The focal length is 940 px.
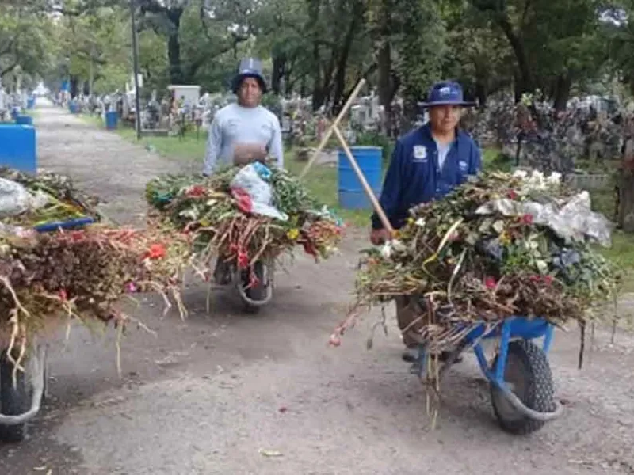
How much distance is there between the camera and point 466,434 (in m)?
4.74

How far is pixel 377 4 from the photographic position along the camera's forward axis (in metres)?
16.6

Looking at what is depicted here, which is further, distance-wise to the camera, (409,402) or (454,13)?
(454,13)

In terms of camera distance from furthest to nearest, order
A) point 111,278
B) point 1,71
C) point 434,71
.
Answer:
point 1,71
point 434,71
point 111,278

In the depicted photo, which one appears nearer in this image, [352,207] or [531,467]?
[531,467]

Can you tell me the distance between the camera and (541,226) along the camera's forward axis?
456cm

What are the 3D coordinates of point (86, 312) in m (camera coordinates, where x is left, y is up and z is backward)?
(1.01, -0.33, -4.06)

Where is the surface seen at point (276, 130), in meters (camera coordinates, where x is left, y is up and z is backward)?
(0.32, 0.86, -7.51)

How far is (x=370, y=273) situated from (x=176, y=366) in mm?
1533

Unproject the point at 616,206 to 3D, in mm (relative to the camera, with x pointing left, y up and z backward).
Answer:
(-3988, 418, -12780)

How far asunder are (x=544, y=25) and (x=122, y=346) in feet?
65.5

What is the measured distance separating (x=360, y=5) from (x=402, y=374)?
1397 centimetres

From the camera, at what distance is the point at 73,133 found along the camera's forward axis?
35.7m

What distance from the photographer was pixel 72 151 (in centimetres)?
2468

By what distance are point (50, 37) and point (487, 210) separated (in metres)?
53.2

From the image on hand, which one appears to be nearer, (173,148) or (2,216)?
(2,216)

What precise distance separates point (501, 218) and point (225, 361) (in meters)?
2.14

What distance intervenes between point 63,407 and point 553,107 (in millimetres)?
25375

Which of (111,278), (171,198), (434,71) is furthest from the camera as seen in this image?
(434,71)

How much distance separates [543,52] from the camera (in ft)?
82.9

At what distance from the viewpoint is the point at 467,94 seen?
33499mm

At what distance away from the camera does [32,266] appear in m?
3.91

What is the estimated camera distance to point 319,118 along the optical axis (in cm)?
2512
